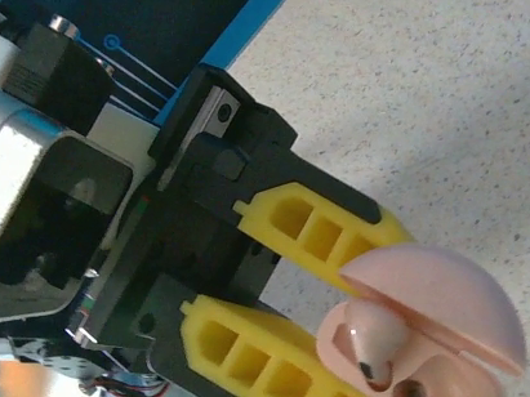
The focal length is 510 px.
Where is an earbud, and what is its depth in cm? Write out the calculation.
Position in the image: (378, 330)
Edge pixels: (359, 367), (383, 305)
Apparent span = √((383 − 359)² + (367 − 305)²) = 66 px
Real span ≈ 1.5 cm
Distance = focal length × real span / apparent span = 510 × 1.5 / 66 = 11.6 cm
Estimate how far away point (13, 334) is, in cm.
34.5
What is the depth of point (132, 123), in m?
0.150
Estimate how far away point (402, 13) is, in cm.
42.7
